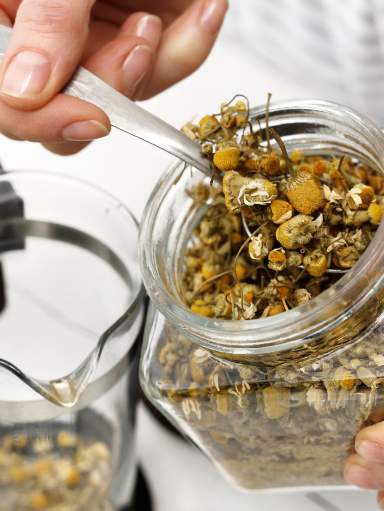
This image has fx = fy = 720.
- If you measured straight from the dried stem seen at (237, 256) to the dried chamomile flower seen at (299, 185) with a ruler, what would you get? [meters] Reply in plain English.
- About 0.025 m.
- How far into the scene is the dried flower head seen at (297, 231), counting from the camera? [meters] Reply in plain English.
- That's 0.183 m.
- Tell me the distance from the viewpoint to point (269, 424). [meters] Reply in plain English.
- It's about 0.206 m away.
